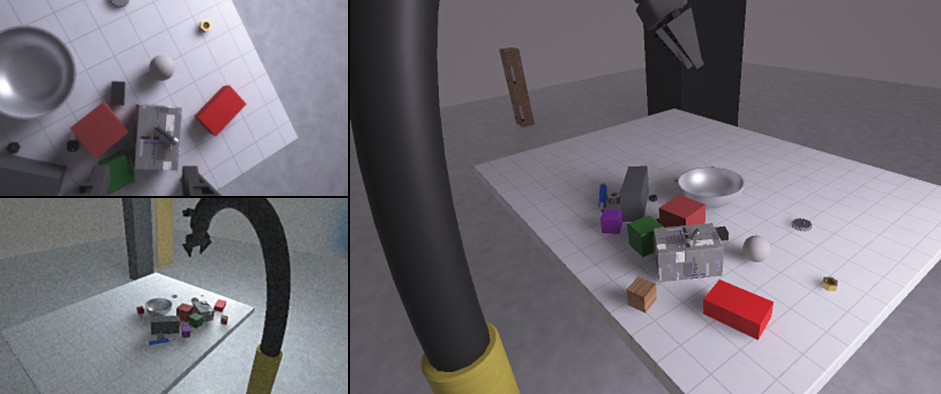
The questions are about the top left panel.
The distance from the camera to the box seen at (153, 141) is three hundred ninety-two millimetres.
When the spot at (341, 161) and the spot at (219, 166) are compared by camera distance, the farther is the spot at (341, 161).
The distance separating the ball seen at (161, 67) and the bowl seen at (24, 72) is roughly two hundred fifteen millimetres.
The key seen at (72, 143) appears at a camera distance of four hundred fifteen millimetres.
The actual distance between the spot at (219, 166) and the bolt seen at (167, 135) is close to one hundred forty-five millimetres.
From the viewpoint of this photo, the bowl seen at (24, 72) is three hundred ninety-seven millimetres away.
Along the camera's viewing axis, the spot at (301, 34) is one thousand three hundred thirteen millimetres out.
